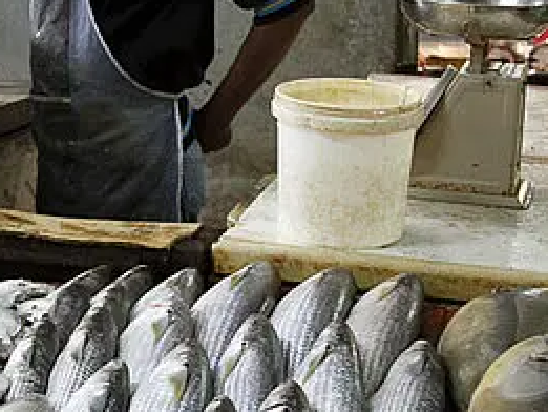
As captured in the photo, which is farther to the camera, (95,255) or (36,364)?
(95,255)

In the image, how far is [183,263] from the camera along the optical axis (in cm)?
290

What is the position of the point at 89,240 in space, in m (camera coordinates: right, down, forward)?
(-0.44, 0.08, 2.99)

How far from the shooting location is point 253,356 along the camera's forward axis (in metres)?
2.32

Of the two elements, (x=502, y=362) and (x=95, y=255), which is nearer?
(x=502, y=362)

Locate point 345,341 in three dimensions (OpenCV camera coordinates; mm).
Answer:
(130, 251, 2345)

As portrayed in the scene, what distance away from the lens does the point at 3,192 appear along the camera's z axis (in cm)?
450

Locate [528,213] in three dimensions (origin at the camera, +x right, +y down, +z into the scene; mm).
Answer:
(646, 18, 3288)

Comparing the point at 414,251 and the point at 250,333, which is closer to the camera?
the point at 250,333

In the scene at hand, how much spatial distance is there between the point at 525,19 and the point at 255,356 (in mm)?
1294

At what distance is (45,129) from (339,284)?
1.78 metres

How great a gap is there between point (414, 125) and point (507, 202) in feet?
1.74

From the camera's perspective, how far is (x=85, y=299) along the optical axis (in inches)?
104

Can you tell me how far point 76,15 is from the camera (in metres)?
3.94

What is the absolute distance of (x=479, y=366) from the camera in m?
2.35

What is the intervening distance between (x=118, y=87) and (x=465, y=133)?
1.20 meters

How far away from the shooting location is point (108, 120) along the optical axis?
403cm

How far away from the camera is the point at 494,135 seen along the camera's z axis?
3300 millimetres

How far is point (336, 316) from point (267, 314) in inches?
7.3

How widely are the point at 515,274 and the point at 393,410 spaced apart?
0.64m

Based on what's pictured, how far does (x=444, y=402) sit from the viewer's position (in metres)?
2.28
